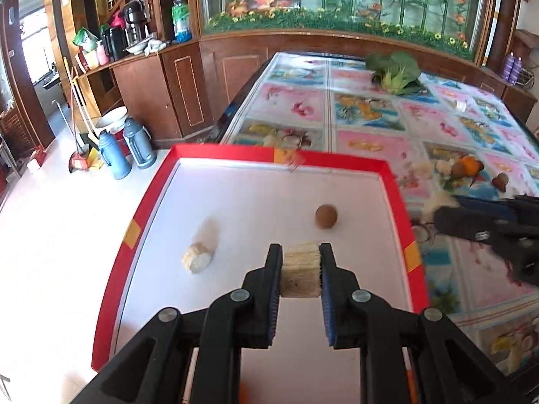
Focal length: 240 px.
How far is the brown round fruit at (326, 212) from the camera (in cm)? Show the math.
Actual size ≈ 2.2 cm
Endpoints: (326, 204), (326, 228)
Size in the image = 228 - 204 = 24 px
Depth = focal length × actual size / size in the image = 240 × 2.2 / 24 = 22.0 cm
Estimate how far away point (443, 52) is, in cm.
107.0
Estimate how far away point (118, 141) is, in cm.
122.9
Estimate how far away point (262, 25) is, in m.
1.063
